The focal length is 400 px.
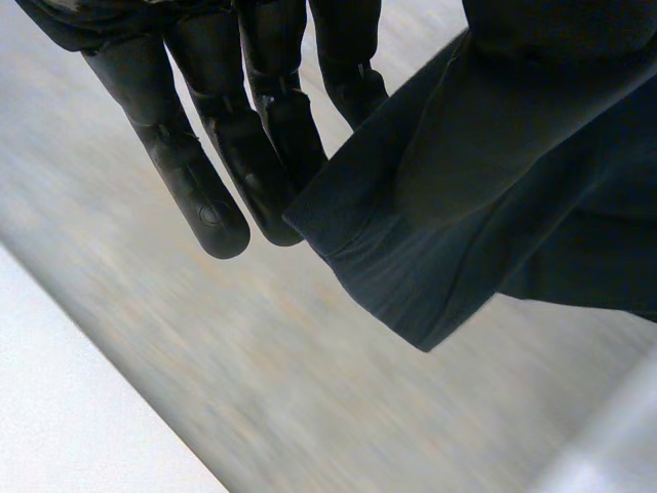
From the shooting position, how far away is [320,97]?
663 mm

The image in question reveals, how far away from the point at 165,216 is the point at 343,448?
46.0 cm

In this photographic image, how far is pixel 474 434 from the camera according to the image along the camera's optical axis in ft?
1.89

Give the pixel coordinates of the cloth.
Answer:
(416, 282)

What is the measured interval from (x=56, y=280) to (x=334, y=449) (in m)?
0.53

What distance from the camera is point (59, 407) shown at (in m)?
0.56

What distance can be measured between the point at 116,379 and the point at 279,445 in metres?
0.28

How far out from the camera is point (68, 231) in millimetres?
676

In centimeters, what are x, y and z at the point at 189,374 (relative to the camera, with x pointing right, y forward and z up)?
(-22.0, 63.2, -19.6)

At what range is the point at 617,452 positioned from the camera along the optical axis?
507 millimetres

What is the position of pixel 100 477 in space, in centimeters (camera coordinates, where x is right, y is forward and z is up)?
(-30.2, 52.6, -30.0)

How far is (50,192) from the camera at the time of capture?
2.254 ft

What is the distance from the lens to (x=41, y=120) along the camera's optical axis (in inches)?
27.76

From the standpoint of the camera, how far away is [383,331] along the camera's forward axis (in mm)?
606

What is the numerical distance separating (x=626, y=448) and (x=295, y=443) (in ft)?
1.44
